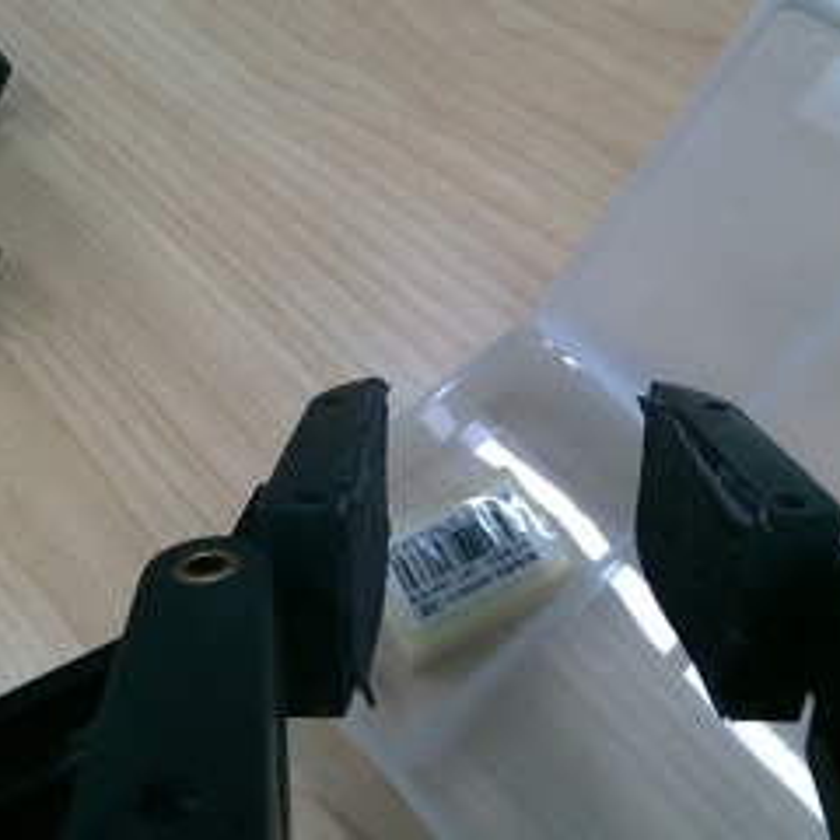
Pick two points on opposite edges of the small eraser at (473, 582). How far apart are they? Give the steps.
Real size ≈ 2.2 cm
Opposite edges: (434, 513), (498, 625)
Size in pixels = √((498 - 434)² + (625 - 513)²) = 129 px
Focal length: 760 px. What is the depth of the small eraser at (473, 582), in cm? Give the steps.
Depth = focal length · real size / size in pixels = 760 · 2.2 / 129 = 13.0 cm
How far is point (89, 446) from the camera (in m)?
0.153
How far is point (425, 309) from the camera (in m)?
0.175
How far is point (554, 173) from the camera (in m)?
0.200
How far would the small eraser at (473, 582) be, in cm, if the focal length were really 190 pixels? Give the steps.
Depth = focal length · real size / size in pixels = 190 · 2.2 / 129 = 3.2 cm
